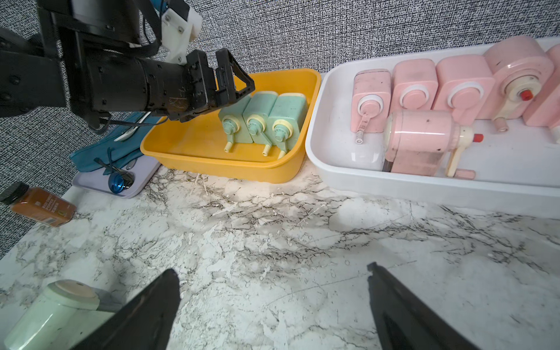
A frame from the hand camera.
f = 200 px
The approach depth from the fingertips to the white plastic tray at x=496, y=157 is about 18.5 cm.
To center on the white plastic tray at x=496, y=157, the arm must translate right.
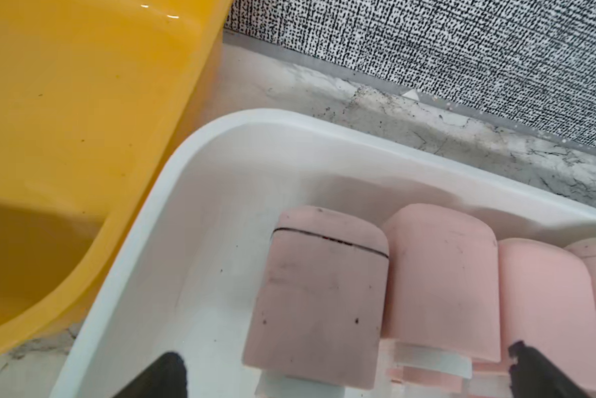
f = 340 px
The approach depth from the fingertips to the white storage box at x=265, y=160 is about 11.0 cm.
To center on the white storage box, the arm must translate left.
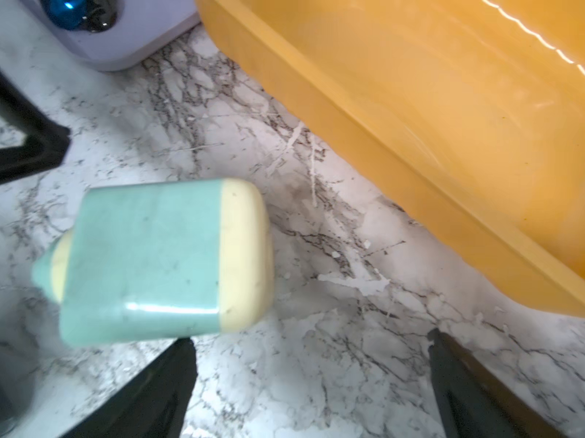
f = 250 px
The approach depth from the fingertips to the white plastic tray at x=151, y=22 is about 18.7 cm.
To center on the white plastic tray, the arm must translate left.
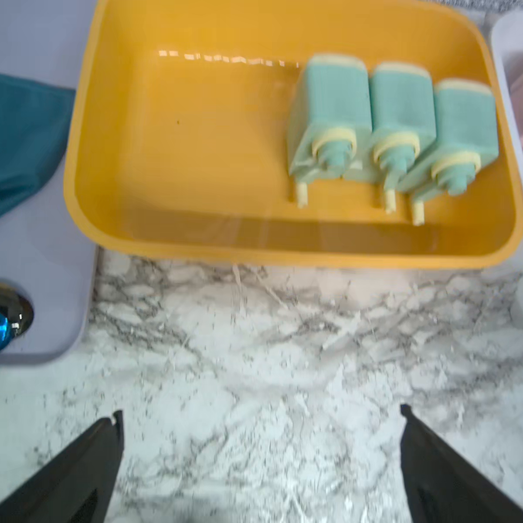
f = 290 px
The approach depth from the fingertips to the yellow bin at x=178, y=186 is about 21.9 cm.
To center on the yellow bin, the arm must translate left.
